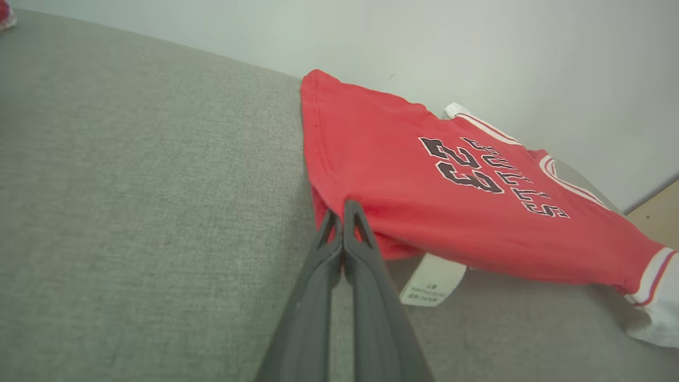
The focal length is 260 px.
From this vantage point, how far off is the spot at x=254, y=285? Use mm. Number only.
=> 135
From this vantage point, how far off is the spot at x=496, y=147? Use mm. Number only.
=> 389
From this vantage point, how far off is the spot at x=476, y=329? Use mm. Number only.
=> 167
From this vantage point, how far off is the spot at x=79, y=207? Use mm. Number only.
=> 127
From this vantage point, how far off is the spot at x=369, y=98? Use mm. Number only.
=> 347
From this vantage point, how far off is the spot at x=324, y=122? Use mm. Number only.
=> 254
